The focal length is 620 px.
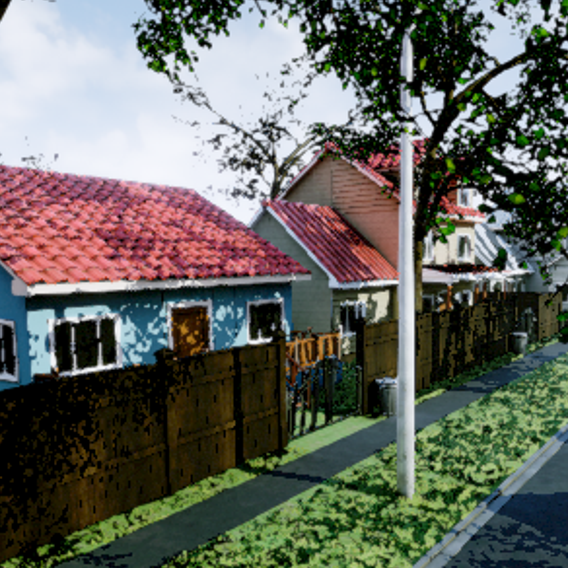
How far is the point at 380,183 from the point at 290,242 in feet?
18.4

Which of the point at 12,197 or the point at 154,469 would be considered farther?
the point at 12,197

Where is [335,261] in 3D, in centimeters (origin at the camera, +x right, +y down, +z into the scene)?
(207, -76, 2483)

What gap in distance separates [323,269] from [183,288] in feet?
25.9

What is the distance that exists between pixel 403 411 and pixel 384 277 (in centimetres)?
1627

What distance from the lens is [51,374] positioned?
1424 cm

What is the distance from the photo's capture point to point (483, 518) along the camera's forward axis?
32.6 ft

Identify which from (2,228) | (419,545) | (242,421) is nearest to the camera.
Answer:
(419,545)

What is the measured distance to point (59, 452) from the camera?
911 cm

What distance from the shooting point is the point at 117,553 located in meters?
8.66

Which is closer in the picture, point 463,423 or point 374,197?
point 463,423

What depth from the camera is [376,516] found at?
390 inches

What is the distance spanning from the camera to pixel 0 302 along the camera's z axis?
1441cm

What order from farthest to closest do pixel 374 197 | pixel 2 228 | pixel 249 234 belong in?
pixel 374 197 → pixel 249 234 → pixel 2 228

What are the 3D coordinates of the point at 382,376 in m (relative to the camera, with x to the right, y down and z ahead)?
(2.78, 2.67, 17.29)

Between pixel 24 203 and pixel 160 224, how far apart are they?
4.10 meters

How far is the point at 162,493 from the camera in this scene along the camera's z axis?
1073cm

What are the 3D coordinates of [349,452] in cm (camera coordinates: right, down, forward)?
(144, 373, 1330)

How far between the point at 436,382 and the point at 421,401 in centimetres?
257

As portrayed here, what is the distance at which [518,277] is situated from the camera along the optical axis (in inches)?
1665

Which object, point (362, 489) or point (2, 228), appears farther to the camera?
point (2, 228)

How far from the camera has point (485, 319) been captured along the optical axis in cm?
2422

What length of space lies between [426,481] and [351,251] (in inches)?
635
